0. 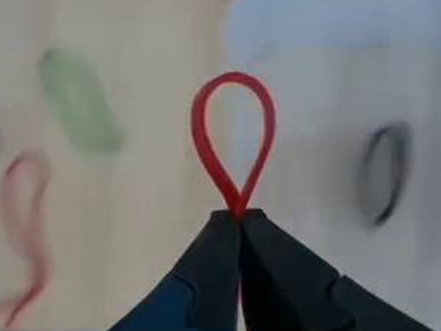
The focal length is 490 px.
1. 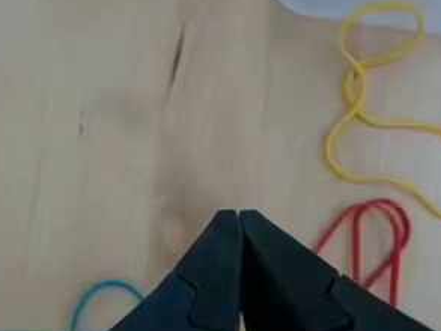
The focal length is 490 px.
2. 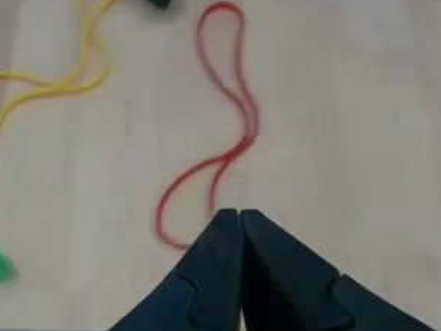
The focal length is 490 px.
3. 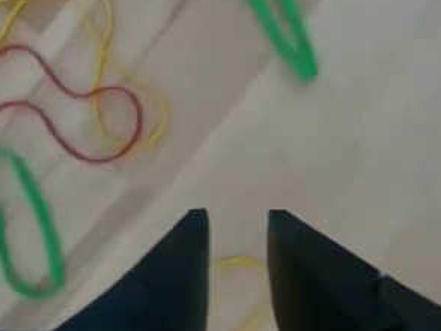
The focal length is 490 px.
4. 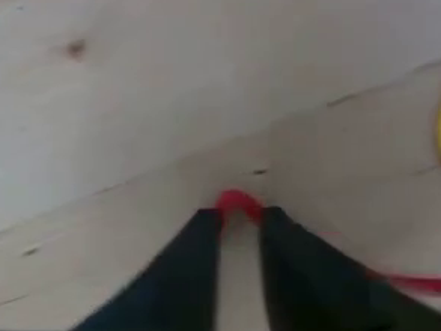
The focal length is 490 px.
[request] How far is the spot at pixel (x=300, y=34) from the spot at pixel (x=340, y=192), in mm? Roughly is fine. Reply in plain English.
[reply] The estimated distance from the spot at pixel (x=340, y=192) to the spot at pixel (x=300, y=34) is 32 mm.
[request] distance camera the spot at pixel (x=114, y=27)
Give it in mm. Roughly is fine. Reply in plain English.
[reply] The camera depth at the spot at pixel (x=114, y=27) is 95 mm.
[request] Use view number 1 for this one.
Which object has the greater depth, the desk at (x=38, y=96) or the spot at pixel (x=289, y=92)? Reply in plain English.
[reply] Of the desk at (x=38, y=96) and the spot at pixel (x=289, y=92), the camera is farther from the spot at pixel (x=289, y=92).
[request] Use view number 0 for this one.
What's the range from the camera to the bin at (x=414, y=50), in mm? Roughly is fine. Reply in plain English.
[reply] The bin at (x=414, y=50) sits 292 mm from the camera.
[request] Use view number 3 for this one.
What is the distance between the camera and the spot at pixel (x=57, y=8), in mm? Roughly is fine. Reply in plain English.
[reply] Looking through the camera, the spot at pixel (x=57, y=8) is about 224 mm away.
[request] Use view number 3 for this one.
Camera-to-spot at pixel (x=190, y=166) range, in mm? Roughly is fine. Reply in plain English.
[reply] From where the picture was taken, the spot at pixel (x=190, y=166) is about 224 mm away.
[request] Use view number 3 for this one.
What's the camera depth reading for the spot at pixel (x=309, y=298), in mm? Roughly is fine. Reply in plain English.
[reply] The spot at pixel (x=309, y=298) appears at a camera distance of 79 mm.
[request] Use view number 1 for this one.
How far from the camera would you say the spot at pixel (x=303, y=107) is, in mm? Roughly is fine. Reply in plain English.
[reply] The range from the camera to the spot at pixel (x=303, y=107) is 231 mm.
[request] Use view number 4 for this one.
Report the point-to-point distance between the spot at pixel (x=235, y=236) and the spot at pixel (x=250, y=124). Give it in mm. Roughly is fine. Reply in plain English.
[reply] The direct distance between the spot at pixel (x=235, y=236) and the spot at pixel (x=250, y=124) works out to 24 mm.
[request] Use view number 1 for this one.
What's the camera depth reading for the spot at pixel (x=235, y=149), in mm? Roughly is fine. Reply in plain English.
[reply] The picture puts the spot at pixel (x=235, y=149) at a depth of 219 mm.
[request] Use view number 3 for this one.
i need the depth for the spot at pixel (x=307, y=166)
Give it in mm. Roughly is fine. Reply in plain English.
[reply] In camera coordinates, the spot at pixel (x=307, y=166) has a depth of 223 mm.
